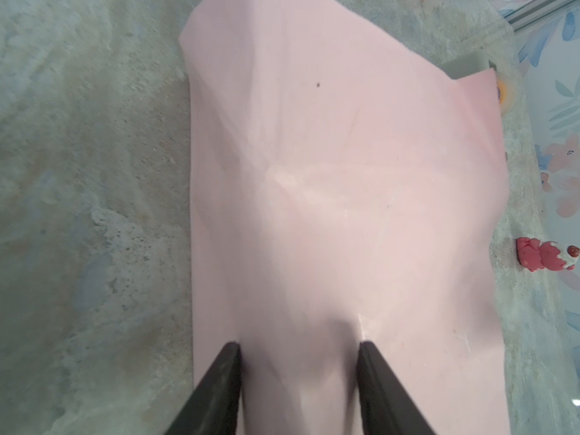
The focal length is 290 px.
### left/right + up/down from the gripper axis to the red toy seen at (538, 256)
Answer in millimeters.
328 mm to the right / 164 mm down

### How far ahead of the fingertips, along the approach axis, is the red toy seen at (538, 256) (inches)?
9.8 in

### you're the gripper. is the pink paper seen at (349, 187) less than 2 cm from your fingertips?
no

